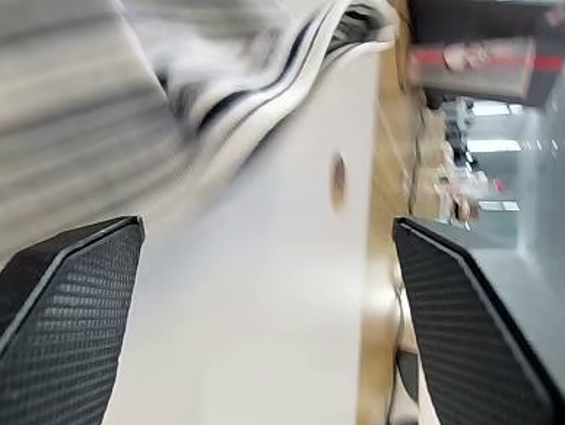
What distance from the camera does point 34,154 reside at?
0.11m

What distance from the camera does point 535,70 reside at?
670mm

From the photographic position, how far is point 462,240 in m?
0.08

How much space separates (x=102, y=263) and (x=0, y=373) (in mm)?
28

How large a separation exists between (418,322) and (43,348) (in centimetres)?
6.9

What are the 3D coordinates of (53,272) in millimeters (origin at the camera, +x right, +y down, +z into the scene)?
(-35, 9, 67)

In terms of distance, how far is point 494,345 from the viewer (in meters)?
0.06

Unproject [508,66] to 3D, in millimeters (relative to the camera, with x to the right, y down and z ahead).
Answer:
(345, -223, 680)

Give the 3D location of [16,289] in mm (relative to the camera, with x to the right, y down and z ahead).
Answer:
(-38, 11, 63)

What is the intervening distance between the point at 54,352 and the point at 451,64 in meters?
0.76

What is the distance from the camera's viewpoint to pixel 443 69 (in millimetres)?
722

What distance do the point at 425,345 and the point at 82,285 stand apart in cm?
6.5

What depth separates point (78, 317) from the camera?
73 millimetres

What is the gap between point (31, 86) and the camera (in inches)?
4.23

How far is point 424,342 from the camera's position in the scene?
0.09 meters

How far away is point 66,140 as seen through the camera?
115 mm

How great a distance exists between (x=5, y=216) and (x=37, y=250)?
0.140ft
